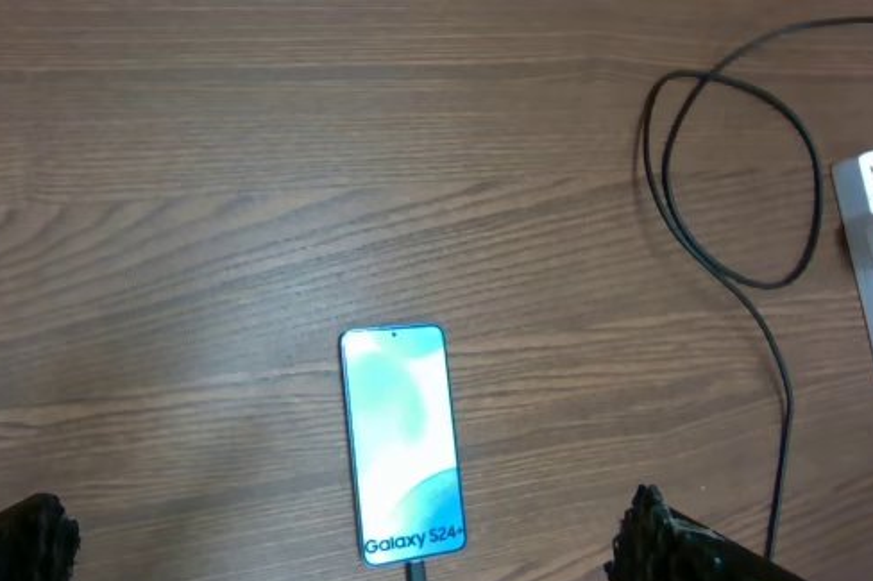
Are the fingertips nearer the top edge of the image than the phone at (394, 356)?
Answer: no
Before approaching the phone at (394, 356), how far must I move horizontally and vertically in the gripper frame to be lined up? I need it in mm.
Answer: right by 28; down by 125
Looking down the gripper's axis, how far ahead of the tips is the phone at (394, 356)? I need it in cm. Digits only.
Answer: 27.9
